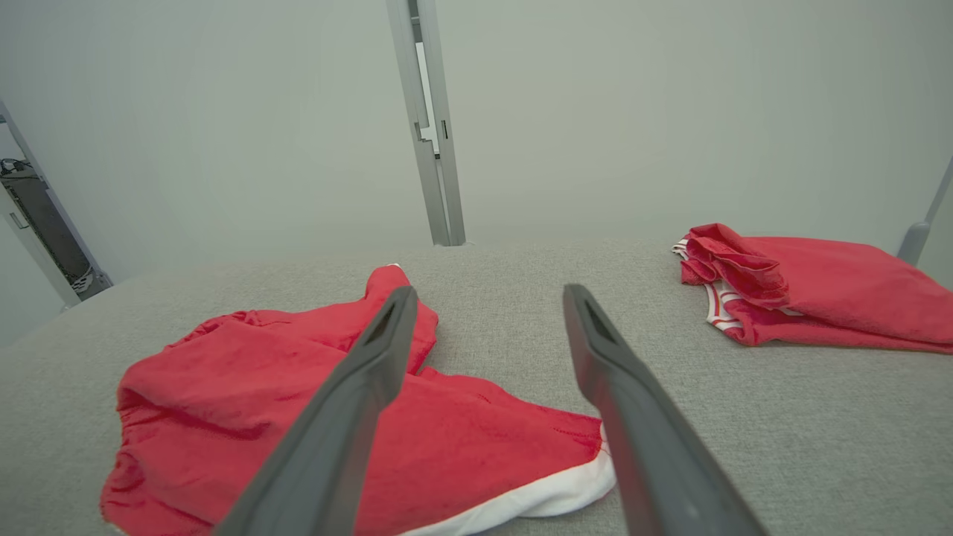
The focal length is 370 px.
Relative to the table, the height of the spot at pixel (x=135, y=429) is 0.053 m.
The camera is 0.211 m above the table.
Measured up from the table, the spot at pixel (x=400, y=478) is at 0.036 m.
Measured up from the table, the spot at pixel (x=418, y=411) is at 0.045 m.
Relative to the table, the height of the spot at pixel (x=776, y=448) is 0.000 m.
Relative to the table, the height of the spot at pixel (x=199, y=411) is 0.064 m.
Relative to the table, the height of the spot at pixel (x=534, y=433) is 0.027 m.
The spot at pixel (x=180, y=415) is 0.058 m above the table.
